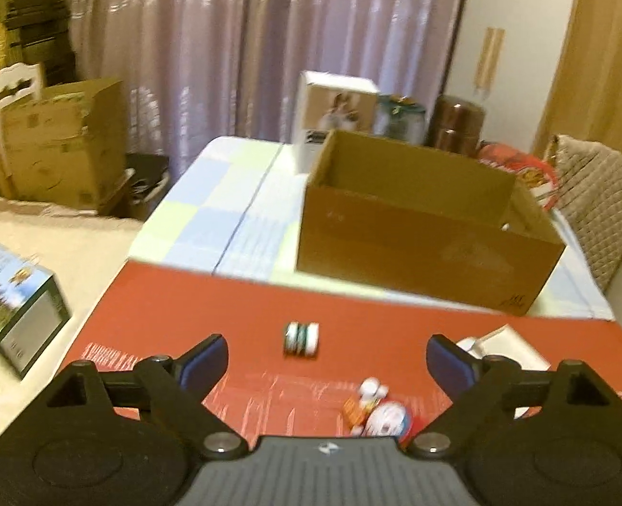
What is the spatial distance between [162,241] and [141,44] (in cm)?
139.2

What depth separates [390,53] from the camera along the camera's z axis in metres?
1.303

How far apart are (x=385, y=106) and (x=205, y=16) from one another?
114.6 cm

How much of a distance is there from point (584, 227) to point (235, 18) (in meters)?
1.501

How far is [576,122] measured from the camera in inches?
26.32

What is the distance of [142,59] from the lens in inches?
53.90

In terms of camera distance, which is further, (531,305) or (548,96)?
(548,96)

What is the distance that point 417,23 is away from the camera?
125.4cm

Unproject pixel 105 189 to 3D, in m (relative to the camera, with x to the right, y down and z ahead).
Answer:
(-0.718, -0.220, 1.095)

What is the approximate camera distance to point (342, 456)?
0.057 m

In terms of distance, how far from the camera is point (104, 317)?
1.185 ft

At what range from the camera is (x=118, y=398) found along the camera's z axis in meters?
0.082

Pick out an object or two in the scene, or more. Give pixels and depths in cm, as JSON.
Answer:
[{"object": "red board", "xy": [251, 302], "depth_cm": 41.8}, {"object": "open cardboard box", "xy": [426, 230], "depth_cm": 39.1}]

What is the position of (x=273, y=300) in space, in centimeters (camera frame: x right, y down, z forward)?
(-4.6, 5.6, 42.6)

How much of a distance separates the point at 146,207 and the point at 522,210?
1444 mm

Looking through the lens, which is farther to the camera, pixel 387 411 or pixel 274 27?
pixel 274 27

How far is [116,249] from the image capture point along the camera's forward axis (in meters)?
0.848
